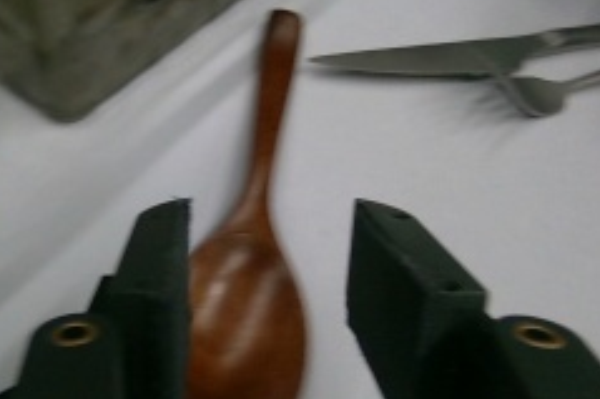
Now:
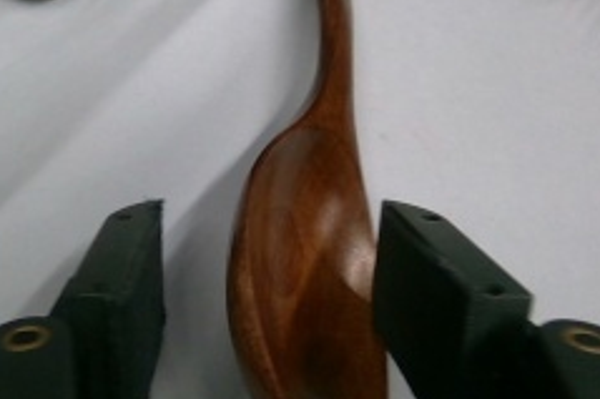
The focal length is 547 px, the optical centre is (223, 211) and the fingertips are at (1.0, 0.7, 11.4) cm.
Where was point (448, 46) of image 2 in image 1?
[372, 165]
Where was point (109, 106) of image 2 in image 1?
[116, 205]
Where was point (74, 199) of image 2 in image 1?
[90, 273]
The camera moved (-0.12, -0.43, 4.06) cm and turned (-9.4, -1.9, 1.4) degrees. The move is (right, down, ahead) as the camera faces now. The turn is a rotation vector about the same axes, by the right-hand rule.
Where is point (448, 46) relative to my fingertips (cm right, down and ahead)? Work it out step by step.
In image 1: (372, 165)
Lens distortion: small
With the camera's turn undone = (372, 165) rotated by (9.4, 1.9, -1.4) degrees = (394, 68)
Parallax in x = 394 - 448 = -54 px
Pixels from centre = 394 - 223 = 171 px
Depth = (focal length · move right - pixels from centre · move ahead) / parallax = (547 · (-0.12) - 171 · 4.06) / (-54) = (-65.64 - 694.26) / (-54) = -759.9 / (-54) = 14.1 cm
Right of the camera = (x - centre x) · depth / focal length = (448 - 223) · 14.1 / 547 = 5.8 cm
Down from the camera = (y - centre y) · depth / focal length = (46 - 211) · 14.1 / 547 = -4.3 cm
From the fingertips = (right, down, depth) - fingertips = (5.8, -4.3, 14.1) - (1.0, 0.7, 11.4) = (4.8, -5.0, 2.7) cm
Between the fingers? no
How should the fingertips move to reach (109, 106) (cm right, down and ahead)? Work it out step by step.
In image 1: (116, 205)
Lens distortion: small
With the camera's turn undone = (116, 205) rotated by (9.4, 1.9, -1.4) degrees = (132, 117)
Parallax in x = 132 - 109 = 23 px
Pixels from centre = 132 - 223 = -91 px
Depth = (focal length · move right - pixels from centre · move ahead) / parallax = (547 · (-0.12) - (-91) · 4.06) / 23 = (-65.64 - (-369.46)) / 23 = 303.82 / 23 = 13.2 cm
Right of the camera = (x - centre x) · depth / focal length = (109 - 223) · 13.2 / 547 = -2.8 cm
Down from the camera = (y - centre y) · depth / focal length = (106 - 211) · 13.2 / 547 = -2.5 cm
From the fingertips = (right, down, depth) - fingertips = (-2.8, -2.5, 13.2) - (1.0, 0.7, 11.4) = (-3.8, -3.2, 1.8) cm
Between the fingers? no
